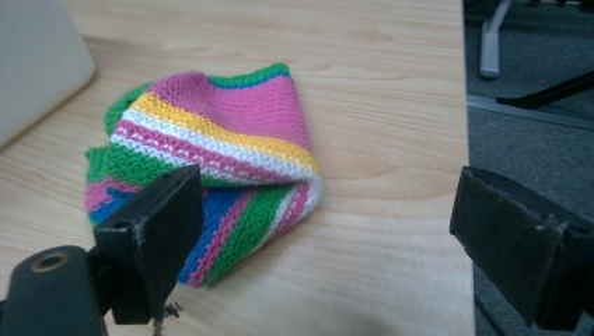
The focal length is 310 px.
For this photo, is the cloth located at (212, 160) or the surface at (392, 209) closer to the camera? The cloth located at (212, 160)
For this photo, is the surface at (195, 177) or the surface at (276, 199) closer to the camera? The surface at (195, 177)
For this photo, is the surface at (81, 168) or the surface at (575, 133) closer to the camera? The surface at (81, 168)
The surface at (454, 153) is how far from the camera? Roughly 191 mm
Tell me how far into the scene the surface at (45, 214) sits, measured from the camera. Roughly 170 mm
